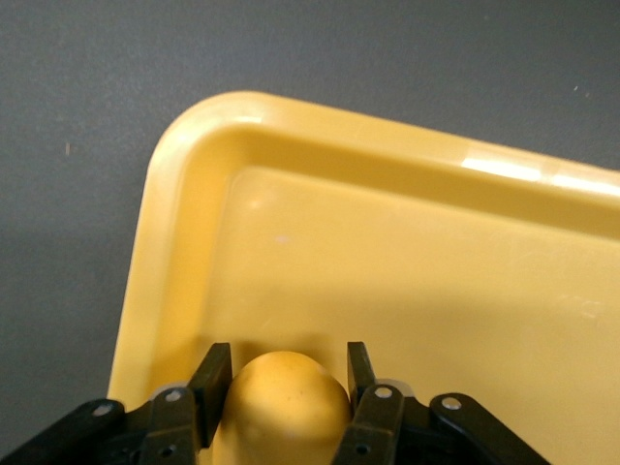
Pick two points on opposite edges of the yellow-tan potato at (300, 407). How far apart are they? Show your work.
Physical span: about 4.3 cm
Opposite edges: (225, 407), (349, 407)
Span in the image = 349 - 225 = 124 px
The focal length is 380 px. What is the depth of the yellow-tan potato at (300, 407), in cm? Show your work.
Distance from the camera = focal length * physical span / span in the image = 380 * 4.3 / 124 = 13.2 cm
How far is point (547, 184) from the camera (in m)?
0.152
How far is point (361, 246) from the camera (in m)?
0.174
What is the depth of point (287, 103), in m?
0.143
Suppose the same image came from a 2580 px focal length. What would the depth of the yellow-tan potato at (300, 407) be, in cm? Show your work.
Distance from the camera = focal length * physical span / span in the image = 2580 * 4.3 / 124 = 89.5 cm
